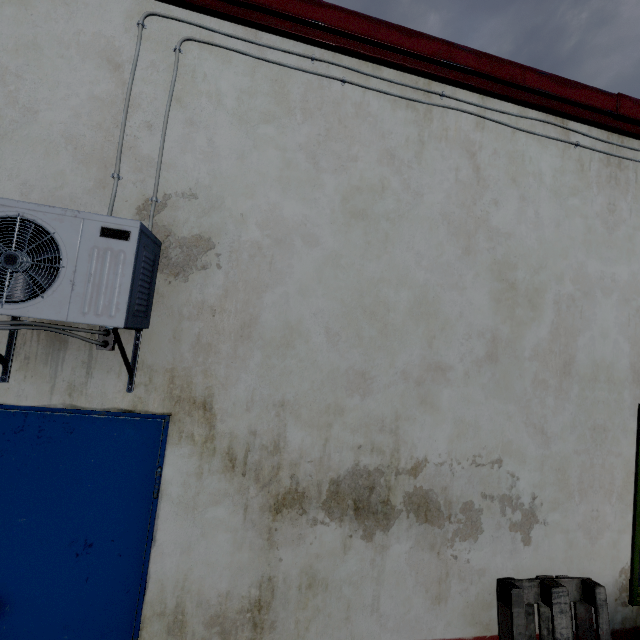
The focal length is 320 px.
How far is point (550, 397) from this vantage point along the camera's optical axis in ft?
8.19

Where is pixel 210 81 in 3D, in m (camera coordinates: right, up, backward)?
(-0.72, 1.57, -2.10)

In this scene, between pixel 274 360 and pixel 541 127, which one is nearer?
pixel 274 360

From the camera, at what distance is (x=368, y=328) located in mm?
2236

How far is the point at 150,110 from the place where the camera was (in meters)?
2.02

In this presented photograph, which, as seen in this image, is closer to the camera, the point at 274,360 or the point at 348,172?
the point at 274,360

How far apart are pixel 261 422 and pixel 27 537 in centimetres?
146

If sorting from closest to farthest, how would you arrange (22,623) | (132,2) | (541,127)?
(22,623)
(132,2)
(541,127)

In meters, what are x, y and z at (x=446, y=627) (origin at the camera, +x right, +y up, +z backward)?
(0.89, -2.16, -2.25)

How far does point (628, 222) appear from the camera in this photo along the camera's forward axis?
272 cm

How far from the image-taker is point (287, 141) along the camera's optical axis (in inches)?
86.0

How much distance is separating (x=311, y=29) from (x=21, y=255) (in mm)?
2270

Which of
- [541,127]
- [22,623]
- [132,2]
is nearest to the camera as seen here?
[22,623]

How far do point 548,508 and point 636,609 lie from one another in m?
1.18

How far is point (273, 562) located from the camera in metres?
2.04

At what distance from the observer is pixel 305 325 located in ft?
7.06

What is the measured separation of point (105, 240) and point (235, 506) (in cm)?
171

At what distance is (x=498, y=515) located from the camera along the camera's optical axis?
93.1 inches

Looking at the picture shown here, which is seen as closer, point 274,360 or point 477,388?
point 274,360

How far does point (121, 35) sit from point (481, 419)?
3.53 meters

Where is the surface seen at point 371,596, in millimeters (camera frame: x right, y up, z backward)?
(347, -1863, -2156)

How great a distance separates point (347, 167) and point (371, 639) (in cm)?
322

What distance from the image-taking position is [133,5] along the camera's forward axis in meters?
2.03
